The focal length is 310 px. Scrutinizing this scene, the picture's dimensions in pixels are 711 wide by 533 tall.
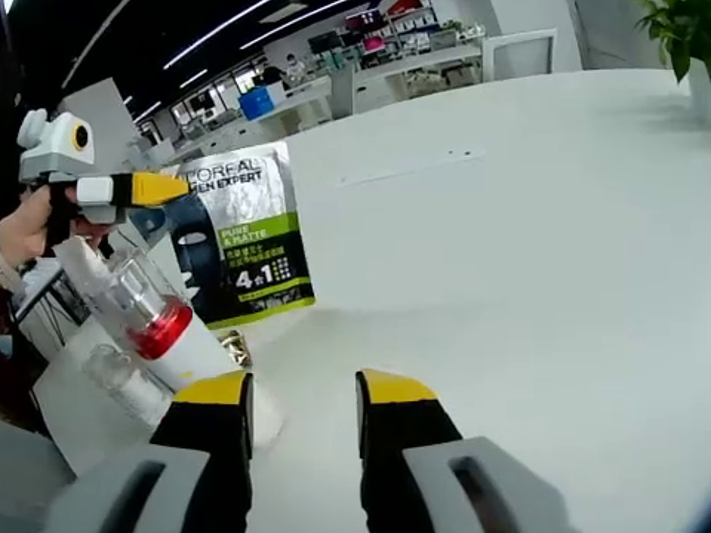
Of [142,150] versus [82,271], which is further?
[142,150]

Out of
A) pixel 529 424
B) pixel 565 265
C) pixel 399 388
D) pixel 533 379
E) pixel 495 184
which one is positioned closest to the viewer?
pixel 399 388

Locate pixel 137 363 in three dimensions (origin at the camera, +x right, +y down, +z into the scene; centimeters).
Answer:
(-11.2, 5.5, 13.0)

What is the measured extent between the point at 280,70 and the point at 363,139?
16.580 ft

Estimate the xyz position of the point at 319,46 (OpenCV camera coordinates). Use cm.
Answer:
(-48.5, -366.7, 427.5)

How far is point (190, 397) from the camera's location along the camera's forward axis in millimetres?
84

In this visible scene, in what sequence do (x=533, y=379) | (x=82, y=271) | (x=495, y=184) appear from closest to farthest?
(x=82, y=271) < (x=533, y=379) < (x=495, y=184)

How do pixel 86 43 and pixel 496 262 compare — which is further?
pixel 86 43

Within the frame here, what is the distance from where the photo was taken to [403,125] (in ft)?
2.287

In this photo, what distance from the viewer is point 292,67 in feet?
15.065

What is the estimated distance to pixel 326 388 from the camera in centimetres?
22.8

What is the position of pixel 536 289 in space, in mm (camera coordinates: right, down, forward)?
(152, 22, 229)

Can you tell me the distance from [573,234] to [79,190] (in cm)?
42.3

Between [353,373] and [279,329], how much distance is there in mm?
101

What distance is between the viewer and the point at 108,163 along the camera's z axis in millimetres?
2882

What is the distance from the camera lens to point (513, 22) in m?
1.565

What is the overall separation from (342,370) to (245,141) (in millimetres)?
2768

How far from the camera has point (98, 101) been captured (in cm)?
265.3

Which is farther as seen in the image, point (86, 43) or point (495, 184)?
point (86, 43)

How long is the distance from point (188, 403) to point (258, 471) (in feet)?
0.482

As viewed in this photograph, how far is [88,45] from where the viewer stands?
6.034 ft

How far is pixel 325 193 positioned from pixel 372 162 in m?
0.118

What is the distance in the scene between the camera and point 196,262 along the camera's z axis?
21.4 cm
